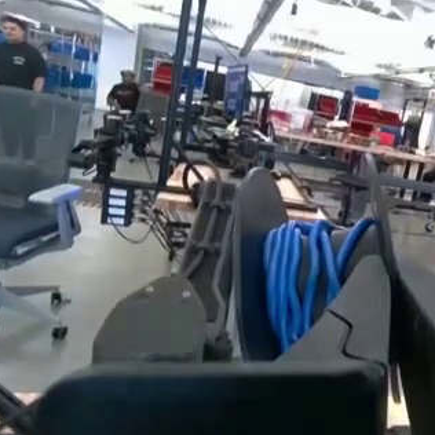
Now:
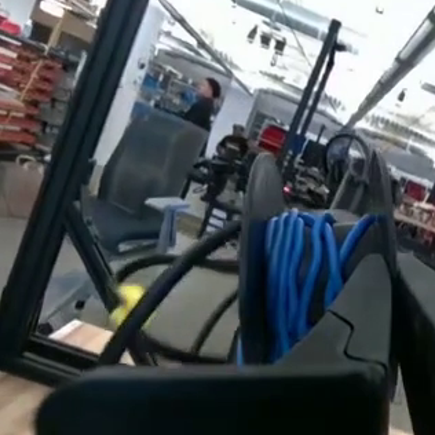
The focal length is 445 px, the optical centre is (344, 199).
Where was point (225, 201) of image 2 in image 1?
[121, 176]
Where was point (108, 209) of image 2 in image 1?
out of view
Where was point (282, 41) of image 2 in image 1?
out of view
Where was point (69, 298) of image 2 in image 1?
out of view
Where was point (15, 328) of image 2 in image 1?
out of view
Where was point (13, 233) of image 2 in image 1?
out of view
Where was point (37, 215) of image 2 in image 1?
out of view
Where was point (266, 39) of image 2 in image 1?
out of view
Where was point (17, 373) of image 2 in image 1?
out of view
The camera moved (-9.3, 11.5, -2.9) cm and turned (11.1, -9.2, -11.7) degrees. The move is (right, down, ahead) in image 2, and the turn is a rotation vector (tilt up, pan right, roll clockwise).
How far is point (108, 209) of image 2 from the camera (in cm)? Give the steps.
Match in image 1: out of view, so can't triangulate
Depth ≈ 226.7 cm
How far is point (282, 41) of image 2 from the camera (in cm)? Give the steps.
Match in image 1: out of view, so can't triangulate
Depth ≈ 511.8 cm
